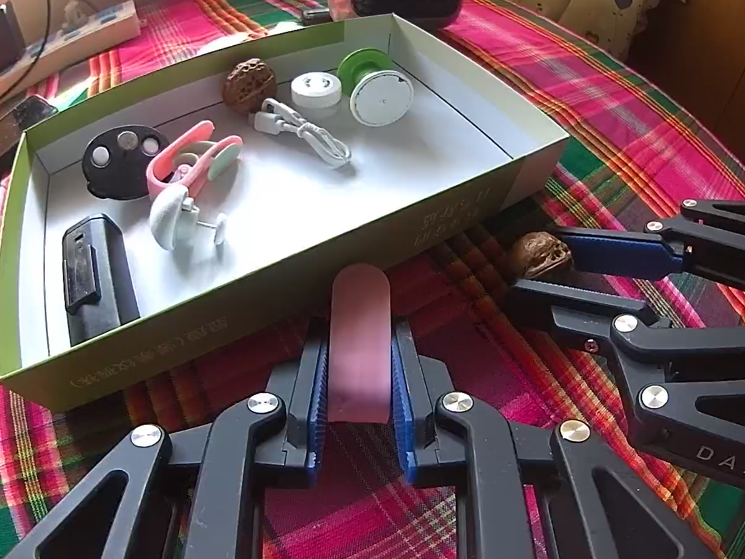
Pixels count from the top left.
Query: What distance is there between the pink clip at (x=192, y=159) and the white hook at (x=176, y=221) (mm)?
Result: Approx. 41 mm
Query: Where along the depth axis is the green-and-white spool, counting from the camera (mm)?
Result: Approx. 181 mm
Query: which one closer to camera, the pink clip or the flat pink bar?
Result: The flat pink bar
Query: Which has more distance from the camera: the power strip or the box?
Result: The power strip
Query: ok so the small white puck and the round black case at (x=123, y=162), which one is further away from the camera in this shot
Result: The small white puck
